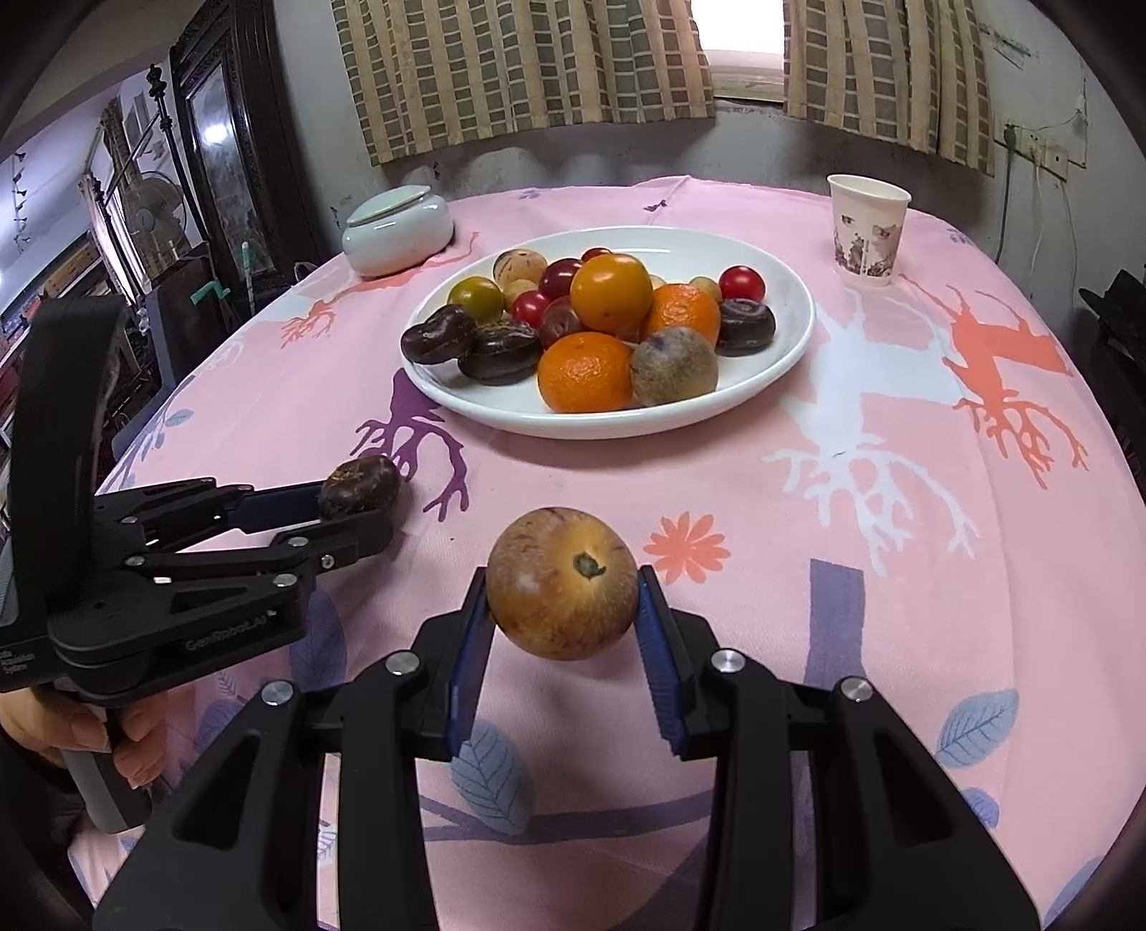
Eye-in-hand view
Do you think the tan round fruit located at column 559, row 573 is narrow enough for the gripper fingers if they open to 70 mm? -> Yes
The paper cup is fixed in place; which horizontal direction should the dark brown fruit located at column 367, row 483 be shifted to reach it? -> Right
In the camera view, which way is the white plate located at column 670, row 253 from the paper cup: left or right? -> Left
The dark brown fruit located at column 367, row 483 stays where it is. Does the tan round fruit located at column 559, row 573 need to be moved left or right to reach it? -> Left
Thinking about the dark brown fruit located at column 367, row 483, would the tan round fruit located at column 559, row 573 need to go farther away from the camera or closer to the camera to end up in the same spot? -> Farther
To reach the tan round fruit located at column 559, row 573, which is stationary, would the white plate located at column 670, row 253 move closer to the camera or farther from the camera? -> Closer
